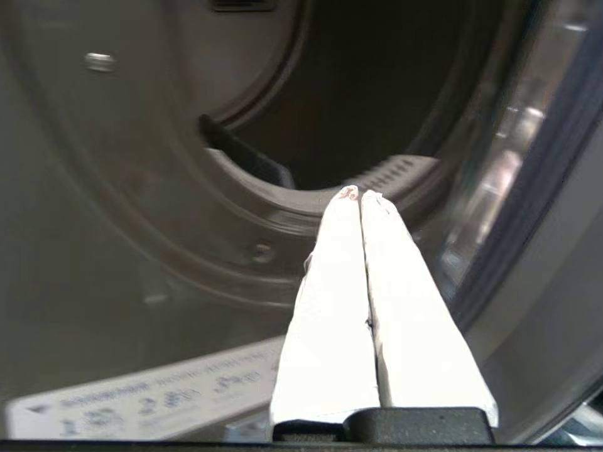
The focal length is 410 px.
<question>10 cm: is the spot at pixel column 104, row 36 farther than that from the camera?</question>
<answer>yep</answer>
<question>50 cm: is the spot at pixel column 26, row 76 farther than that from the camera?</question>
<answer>nope</answer>
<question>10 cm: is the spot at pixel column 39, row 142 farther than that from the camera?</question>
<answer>yep</answer>
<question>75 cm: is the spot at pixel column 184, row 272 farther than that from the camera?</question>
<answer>nope</answer>
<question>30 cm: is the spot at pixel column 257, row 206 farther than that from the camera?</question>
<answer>yep</answer>
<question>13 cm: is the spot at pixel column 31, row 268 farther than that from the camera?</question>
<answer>yep</answer>
